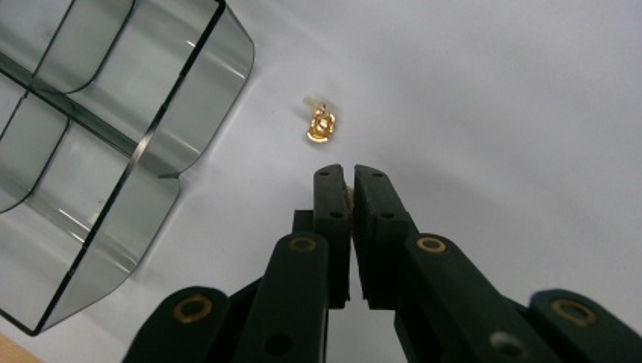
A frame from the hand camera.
The estimated depth of the spot at (81, 144) from the camera is 15cm.
Relative to the camera, the spot at (394, 37) sits at a depth of 13cm.
distance from the spot at (120, 227) to the spot at (109, 347) is roughly 7cm
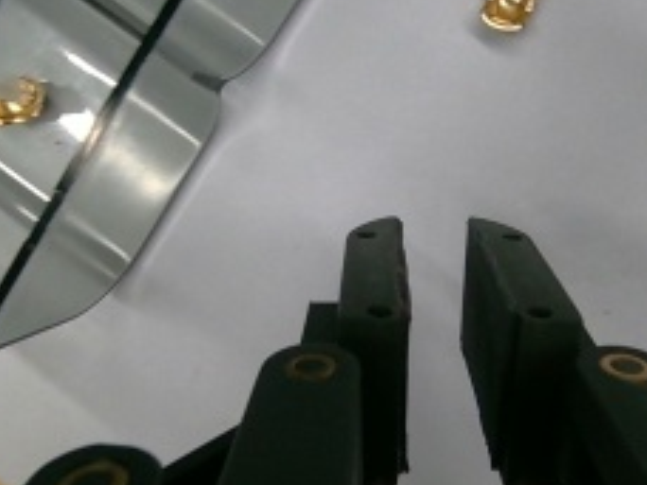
The estimated depth of the spot at (421, 41) from the camera is 13cm.
Relative to the camera, the spot at (375, 208) sits at a depth of 13cm.
distance from the spot at (375, 208) to the spot at (421, 41) is roughly 4cm
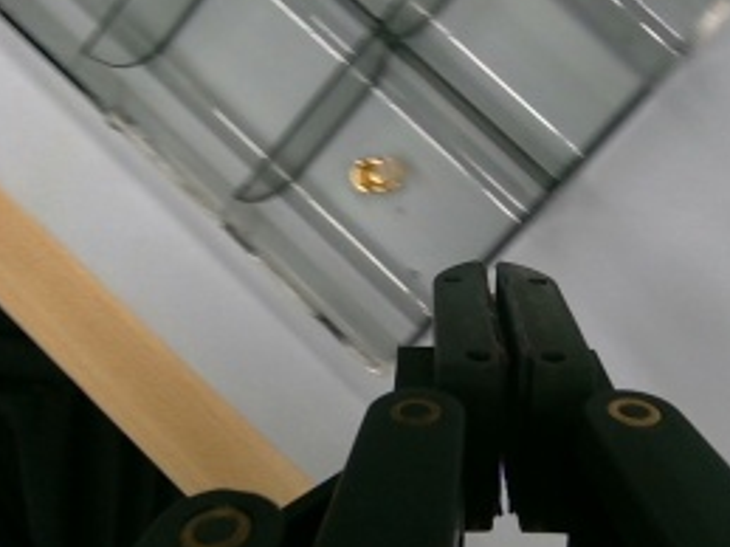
The estimated depth of the spot at (207, 35) from the camera is 19cm.
Relative to the camera, the spot at (12, 184) sits at a depth of 21cm.
distance from the spot at (432, 184) to the spot at (601, 260) is roughly 5cm
